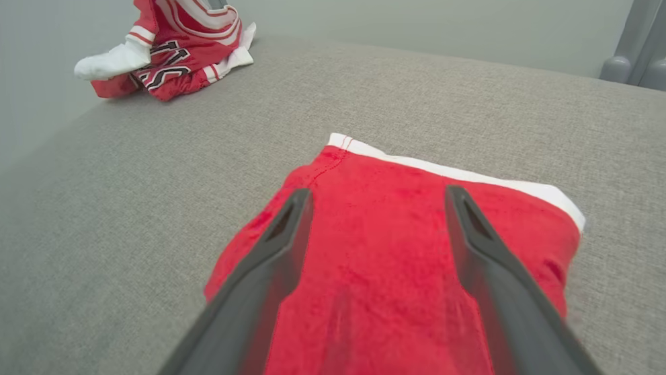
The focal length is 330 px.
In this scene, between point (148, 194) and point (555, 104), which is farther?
point (148, 194)

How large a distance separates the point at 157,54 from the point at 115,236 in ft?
0.68

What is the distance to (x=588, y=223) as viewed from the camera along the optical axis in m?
0.17

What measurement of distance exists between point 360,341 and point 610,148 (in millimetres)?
209

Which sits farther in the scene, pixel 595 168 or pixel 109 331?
pixel 109 331

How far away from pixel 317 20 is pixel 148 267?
693 millimetres

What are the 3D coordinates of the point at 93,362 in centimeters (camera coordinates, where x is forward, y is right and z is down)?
(21.1, -14.2, 10.4)

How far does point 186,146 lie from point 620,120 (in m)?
0.37

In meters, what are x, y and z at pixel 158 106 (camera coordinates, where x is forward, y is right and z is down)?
(0.396, -0.201, -0.095)

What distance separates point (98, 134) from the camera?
1.274ft

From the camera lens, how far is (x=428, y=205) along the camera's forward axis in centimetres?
16.6

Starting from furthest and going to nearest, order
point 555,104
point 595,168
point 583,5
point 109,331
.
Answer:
point 583,5, point 555,104, point 109,331, point 595,168

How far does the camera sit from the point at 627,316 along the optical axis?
14.0cm

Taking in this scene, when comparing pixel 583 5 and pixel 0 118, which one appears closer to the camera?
pixel 583 5

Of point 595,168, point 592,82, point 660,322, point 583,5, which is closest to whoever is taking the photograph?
point 660,322

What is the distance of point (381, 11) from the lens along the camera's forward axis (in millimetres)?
645

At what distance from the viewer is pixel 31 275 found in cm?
27.5

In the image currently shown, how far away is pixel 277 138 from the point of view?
0.29 m

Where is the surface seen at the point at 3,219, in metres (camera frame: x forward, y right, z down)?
(0.336, -0.317, 0.031)

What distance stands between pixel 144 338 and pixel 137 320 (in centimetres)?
1.5

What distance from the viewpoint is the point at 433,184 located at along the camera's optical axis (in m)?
0.17

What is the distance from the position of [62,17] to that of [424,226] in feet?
2.76

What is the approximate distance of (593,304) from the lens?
5.80 inches
